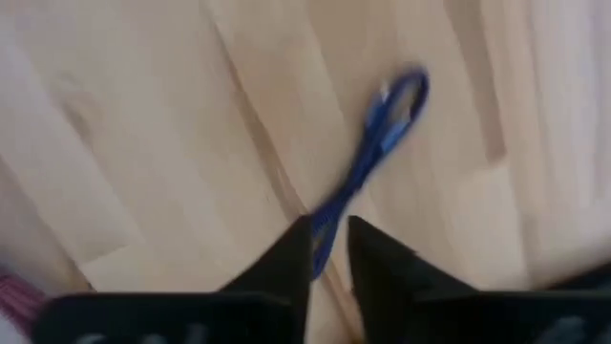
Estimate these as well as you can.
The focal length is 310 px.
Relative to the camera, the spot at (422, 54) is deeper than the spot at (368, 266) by 9 cm.
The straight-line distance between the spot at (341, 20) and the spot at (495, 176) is 14 cm.
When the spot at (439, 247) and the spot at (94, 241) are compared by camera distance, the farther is the spot at (439, 247).
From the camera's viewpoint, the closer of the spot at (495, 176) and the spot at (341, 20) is the spot at (341, 20).
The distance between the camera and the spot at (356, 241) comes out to 10 cm.
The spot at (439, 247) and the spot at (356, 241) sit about 15 cm from each other.
